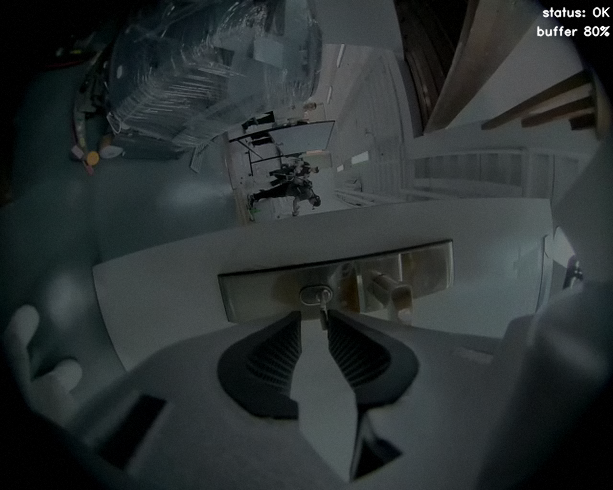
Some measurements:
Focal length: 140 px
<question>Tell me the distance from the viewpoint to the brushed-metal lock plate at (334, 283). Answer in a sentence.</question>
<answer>The depth is 15.4 centimeters.</answer>
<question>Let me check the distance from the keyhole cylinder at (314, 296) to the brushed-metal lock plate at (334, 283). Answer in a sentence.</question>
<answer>It comes to 2.6 centimeters.</answer>
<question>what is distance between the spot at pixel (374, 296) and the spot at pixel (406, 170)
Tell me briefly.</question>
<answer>Roughly 213.5 centimeters in a straight line.</answer>
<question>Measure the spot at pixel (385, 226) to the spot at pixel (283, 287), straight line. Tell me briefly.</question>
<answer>Looks like 13.9 centimeters.</answer>
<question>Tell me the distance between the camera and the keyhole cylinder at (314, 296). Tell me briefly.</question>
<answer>Estimated at 15.3 centimeters.</answer>
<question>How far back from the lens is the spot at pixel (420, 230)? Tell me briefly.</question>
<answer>15.9 centimeters, roughly.</answer>
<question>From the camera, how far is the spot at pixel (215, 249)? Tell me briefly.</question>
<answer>16.3 centimeters from the camera.</answer>
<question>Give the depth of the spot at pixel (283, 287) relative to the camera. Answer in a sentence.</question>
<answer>I'd estimate 15.5 centimeters.</answer>
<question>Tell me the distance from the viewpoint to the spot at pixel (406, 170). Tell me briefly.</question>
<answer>Around 158.0 centimeters.</answer>
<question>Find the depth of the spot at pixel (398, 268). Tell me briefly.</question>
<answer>About 15.4 centimeters from the camera.</answer>
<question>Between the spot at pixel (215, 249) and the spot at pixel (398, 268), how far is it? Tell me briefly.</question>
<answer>Roughly 22.6 centimeters.</answer>
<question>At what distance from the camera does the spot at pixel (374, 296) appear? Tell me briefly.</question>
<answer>Somewhere near 15.1 centimeters.</answer>
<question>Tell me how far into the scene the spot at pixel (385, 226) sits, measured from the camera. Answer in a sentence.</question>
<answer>That's 16.0 centimeters.</answer>
